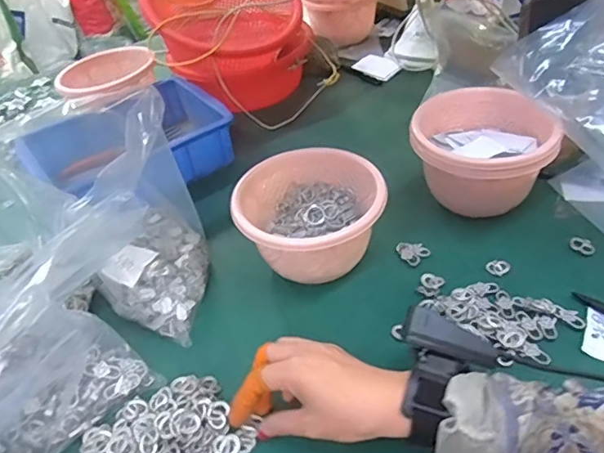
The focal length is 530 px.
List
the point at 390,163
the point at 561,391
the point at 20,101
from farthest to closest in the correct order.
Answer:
1. the point at 20,101
2. the point at 390,163
3. the point at 561,391

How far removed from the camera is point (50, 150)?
710 millimetres

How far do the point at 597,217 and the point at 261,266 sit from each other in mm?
371

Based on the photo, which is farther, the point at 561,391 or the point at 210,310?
the point at 210,310

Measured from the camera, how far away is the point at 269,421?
0.417m

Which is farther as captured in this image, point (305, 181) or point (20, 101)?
point (20, 101)

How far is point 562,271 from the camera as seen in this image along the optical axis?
0.521 m

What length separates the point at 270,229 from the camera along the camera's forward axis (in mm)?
569

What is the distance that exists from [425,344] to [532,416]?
0.274ft

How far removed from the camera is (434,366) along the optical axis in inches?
15.30

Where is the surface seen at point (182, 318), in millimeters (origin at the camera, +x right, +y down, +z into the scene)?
(-114, 88, 509)

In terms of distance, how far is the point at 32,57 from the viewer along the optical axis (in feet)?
8.310

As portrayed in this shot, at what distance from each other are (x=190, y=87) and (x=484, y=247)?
1.511 ft

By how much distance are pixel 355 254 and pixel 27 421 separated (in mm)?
313

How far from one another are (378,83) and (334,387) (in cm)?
59.3

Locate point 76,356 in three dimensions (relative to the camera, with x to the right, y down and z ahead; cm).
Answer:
(-19.6, 11.3, 46.5)

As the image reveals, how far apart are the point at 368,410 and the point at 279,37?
57.7cm

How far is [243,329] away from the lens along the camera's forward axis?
516 mm

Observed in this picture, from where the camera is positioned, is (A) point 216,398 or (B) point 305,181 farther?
(B) point 305,181

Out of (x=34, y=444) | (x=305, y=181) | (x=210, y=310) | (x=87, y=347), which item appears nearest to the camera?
(x=34, y=444)

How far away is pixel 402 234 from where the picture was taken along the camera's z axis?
578 mm

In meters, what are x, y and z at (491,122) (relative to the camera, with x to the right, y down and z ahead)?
(0.226, -0.124, 0.618)

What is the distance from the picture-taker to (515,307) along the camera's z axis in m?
0.488
